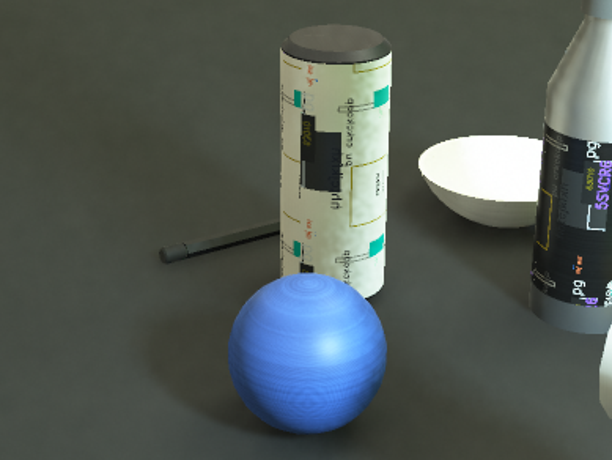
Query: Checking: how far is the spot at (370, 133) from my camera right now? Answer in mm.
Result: 605
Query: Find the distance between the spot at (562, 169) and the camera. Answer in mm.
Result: 595
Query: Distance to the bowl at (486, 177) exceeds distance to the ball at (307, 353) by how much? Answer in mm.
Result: 273
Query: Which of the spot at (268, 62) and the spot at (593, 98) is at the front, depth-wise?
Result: spot at (593, 98)
